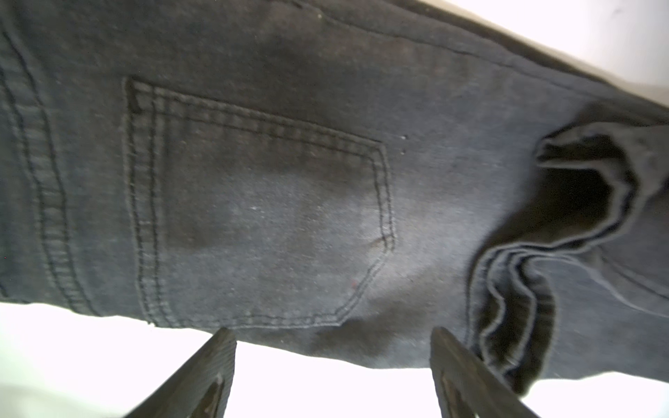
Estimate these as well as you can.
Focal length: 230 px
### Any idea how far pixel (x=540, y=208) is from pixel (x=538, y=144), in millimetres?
I get 38 mm.

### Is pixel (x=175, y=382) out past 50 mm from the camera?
yes

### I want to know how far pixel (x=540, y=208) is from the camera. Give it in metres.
I'd estimate 0.144 m.

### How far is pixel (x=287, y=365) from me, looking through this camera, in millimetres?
Somewhere near 201 mm.

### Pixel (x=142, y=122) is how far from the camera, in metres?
Roughly 0.099 m from the viewpoint.

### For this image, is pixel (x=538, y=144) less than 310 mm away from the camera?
yes

